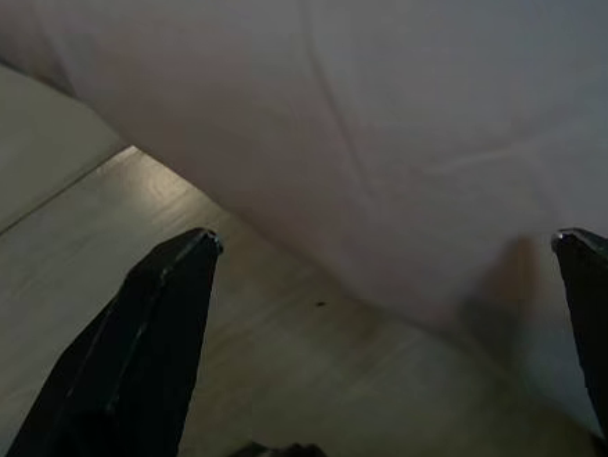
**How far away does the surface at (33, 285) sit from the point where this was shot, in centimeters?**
Approximately 71.0 cm.

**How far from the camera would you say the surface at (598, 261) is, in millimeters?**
Maybe 90 mm.

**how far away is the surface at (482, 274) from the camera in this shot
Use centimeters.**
I'd estimate 12.7 cm.

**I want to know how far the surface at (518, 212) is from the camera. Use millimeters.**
About 122 mm from the camera.

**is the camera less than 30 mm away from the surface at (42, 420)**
nope

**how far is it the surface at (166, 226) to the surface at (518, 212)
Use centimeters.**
Estimated: 62.8 cm.

